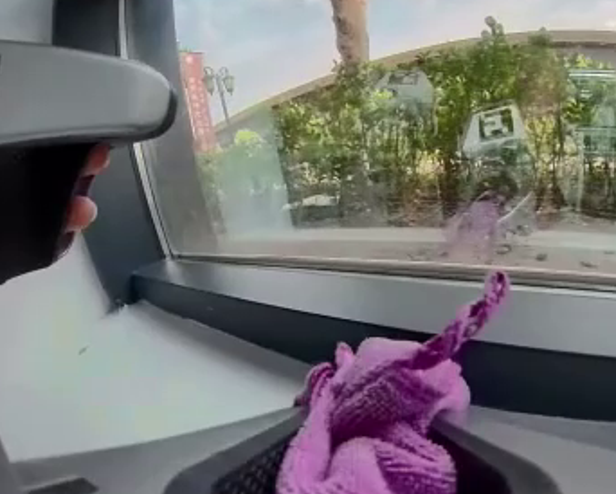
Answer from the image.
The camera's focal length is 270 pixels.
What's the camera depth reading for point <341, 240> in millimetres? 264
Give the depth of point <526, 150> relative to the camera. Measure in millimetres. 143
How far back from the lens is point <359, 467> in millimetres? 62
